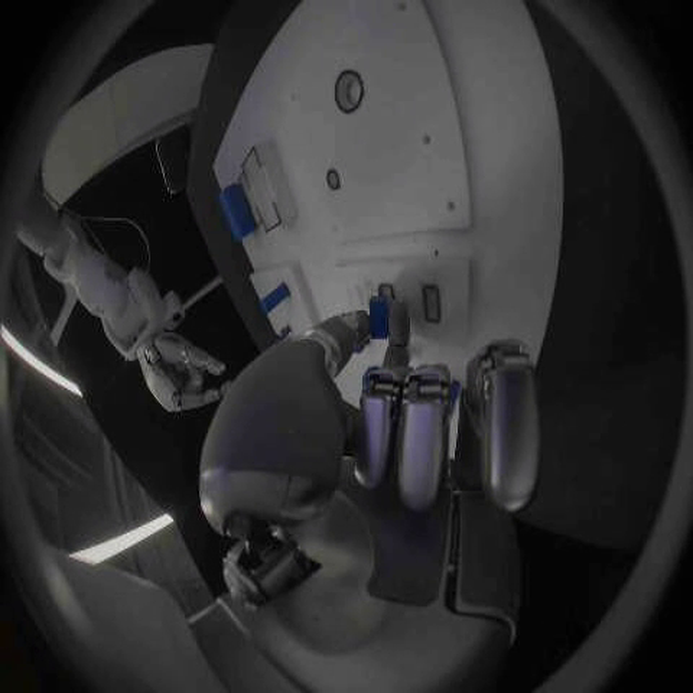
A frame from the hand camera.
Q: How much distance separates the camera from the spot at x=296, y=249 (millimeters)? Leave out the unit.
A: 207
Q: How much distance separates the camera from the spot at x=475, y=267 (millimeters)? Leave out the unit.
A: 101
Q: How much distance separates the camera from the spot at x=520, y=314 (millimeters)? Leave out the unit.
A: 93
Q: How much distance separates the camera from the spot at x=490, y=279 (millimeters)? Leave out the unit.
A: 98
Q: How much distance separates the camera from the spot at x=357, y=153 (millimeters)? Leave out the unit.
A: 101
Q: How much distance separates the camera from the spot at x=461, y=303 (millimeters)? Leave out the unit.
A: 112
